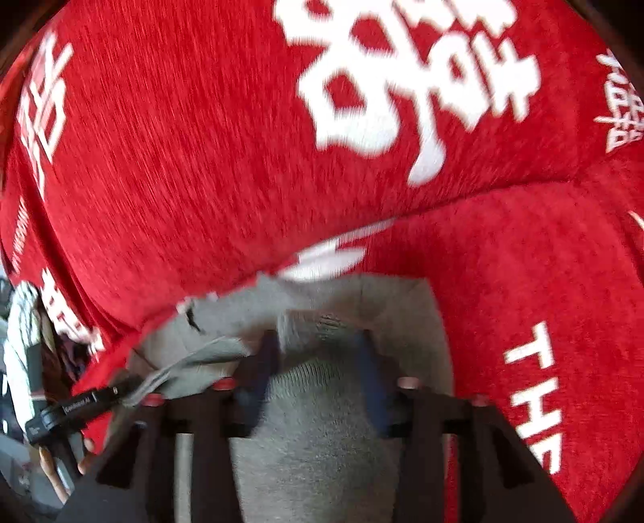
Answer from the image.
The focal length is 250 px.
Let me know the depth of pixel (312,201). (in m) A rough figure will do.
Around 0.18 metres.
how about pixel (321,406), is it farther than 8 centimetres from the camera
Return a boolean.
True
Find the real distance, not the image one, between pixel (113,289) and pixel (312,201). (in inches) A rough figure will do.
About 13 inches.
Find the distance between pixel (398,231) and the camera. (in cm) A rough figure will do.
Somewhere near 22 centimetres.
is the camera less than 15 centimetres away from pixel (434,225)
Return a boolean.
False
